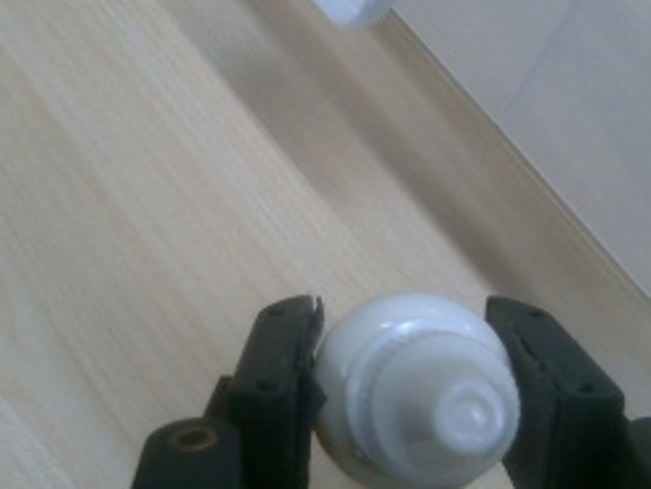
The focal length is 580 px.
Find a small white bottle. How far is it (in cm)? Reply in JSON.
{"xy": [418, 421], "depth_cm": 7.0}
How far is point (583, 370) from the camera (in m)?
0.08
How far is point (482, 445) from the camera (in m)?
0.07
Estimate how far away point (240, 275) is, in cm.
17.0
